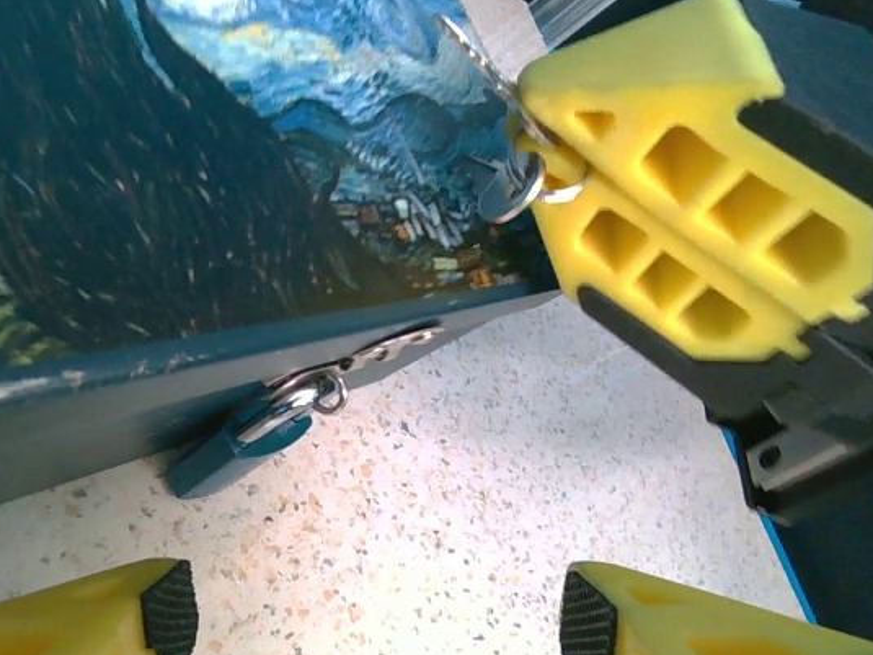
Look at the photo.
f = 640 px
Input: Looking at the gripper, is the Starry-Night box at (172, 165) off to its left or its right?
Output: left
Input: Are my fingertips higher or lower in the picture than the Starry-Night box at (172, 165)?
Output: lower
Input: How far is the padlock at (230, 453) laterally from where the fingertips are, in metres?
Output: left 0.028
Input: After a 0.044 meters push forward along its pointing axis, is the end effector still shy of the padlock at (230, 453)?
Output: no
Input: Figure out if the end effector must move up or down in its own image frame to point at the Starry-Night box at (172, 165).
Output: up
